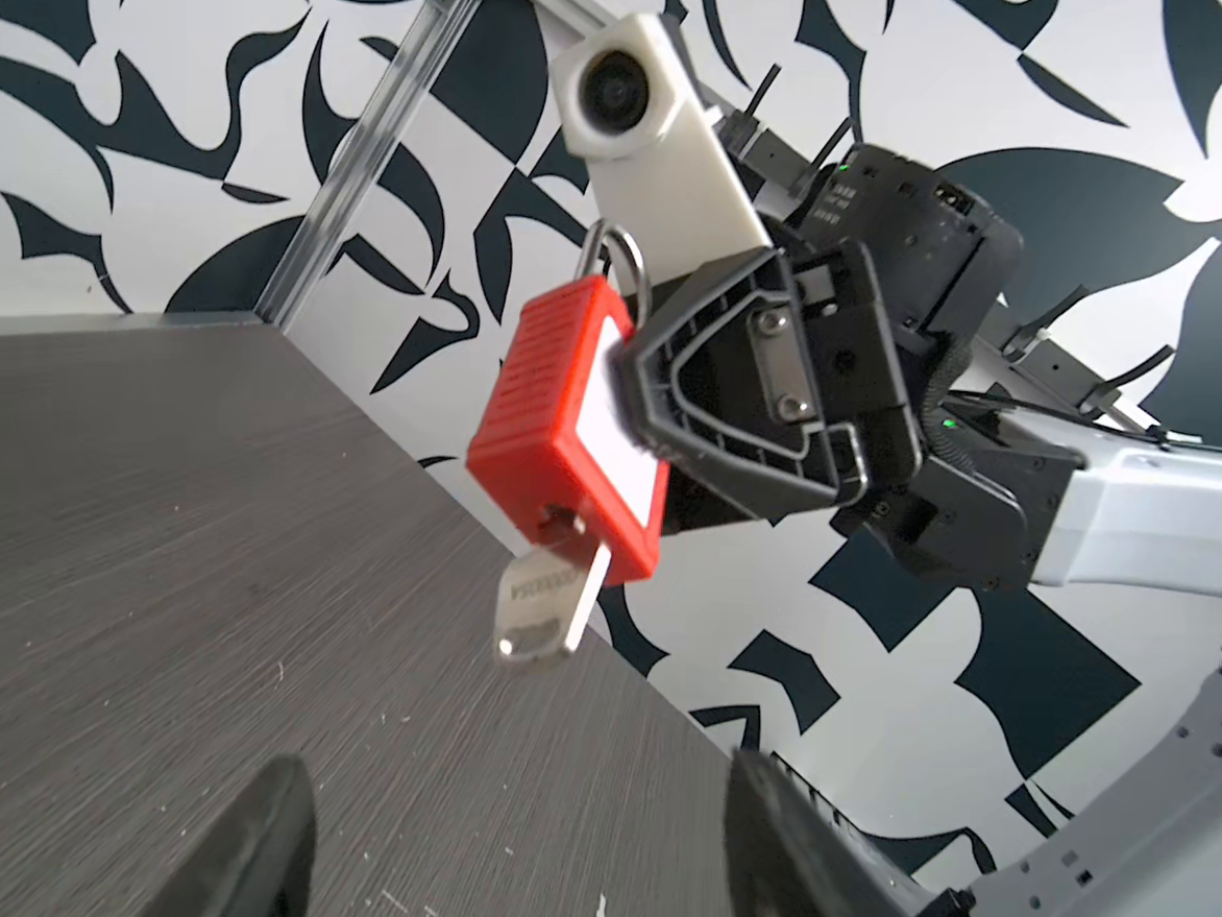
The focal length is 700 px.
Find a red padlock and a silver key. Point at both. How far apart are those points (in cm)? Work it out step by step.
Red padlock: at (552, 439), depth ≈ 11.0 cm
Silver key: at (552, 611), depth ≈ 11.4 cm
Offset across the image ≈ 2.6 cm
Depth offset = 11.4 - 11.0 = 0.4 cm
Straight-line distance = √(offset across the image² + depth offset²) = √(2.6² + 0.4²) = 2.6 cm
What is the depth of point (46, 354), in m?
0.522
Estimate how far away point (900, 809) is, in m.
0.711
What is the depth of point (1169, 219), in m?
0.582
